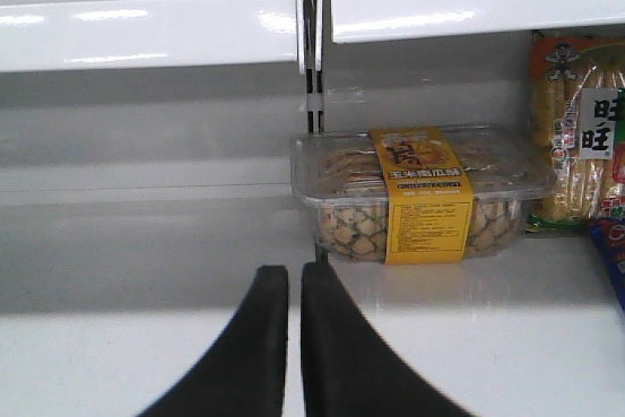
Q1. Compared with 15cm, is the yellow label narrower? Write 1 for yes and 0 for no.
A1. 1

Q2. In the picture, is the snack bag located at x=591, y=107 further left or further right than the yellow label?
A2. right

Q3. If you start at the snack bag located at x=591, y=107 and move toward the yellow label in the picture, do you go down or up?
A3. down

